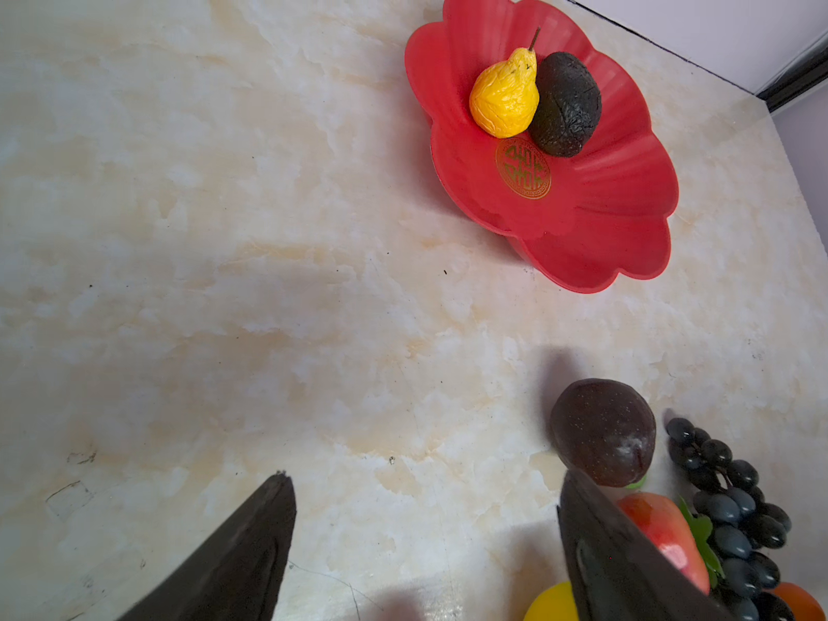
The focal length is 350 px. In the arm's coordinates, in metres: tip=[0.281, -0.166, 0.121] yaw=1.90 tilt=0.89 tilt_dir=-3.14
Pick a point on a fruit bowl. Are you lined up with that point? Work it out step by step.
Fruit bowl: pixel (581, 210)
Spot straight below the gripper: (348, 466)
Error right in the image: about 0.197 m
Error up in the image: about 0.196 m
Image right, in the arm's axes = (cos(yaw), sin(yaw)) = (cos(1.90), sin(1.90)) = (-0.323, 0.946)
Image up, in the arm's axes = (-sin(yaw), cos(yaw)) = (-0.946, -0.323)
Move = error right * image right + error up * image up = 0.197 * (-0.323, 0.946) + 0.196 * (-0.946, -0.323) = (-0.249, 0.123) m
Target = tip + move = (0.281, -0.166) + (-0.249, 0.123) = (0.032, -0.043) m
Length of the move = sqrt((-0.249)^2 + 0.123^2) = 0.278 m
Lined up (within 0.02 m)? 0.278 >= 0.02, so no
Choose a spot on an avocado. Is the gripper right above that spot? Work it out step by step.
Avocado: pixel (568, 113)
Spot straight below the gripper: (348, 466)
Error right in the image: about 0.152 m
Error up in the image: about 0.247 m
Image right, in the arm's axes = (cos(yaw), sin(yaw)) = (cos(1.90), sin(1.90)) = (-0.323, 0.946)
Image up, in the arm's axes = (-sin(yaw), cos(yaw)) = (-0.946, -0.323)
Move = error right * image right + error up * image up = 0.152 * (-0.323, 0.946) + 0.247 * (-0.946, -0.323) = (-0.283, 0.064) m
Target = tip + move = (0.281, -0.166) + (-0.283, 0.064) = (-0.002, -0.102) m
Length of the move = sqrt((-0.283)^2 + 0.064^2) = 0.290 m
Lined up (within 0.02 m)? 0.290 >= 0.02, so no
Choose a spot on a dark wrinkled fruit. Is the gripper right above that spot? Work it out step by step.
Dark wrinkled fruit: pixel (602, 423)
Spot straight below the gripper: (348, 466)
Error right in the image: about 0.138 m
Error up in the image: about 0.020 m
Image right, in the arm's axes = (cos(yaw), sin(yaw)) = (cos(1.90), sin(1.90)) = (-0.323, 0.946)
Image up, in the arm's axes = (-sin(yaw), cos(yaw)) = (-0.946, -0.323)
Move = error right * image right + error up * image up = 0.138 * (-0.323, 0.946) + 0.020 * (-0.946, -0.323) = (-0.063, 0.124) m
Target = tip + move = (0.281, -0.166) + (-0.063, 0.124) = (0.218, -0.042) m
Length of the move = sqrt((-0.063)^2 + 0.124^2) = 0.139 m
Lined up (within 0.02 m)? 0.139 >= 0.02, so no
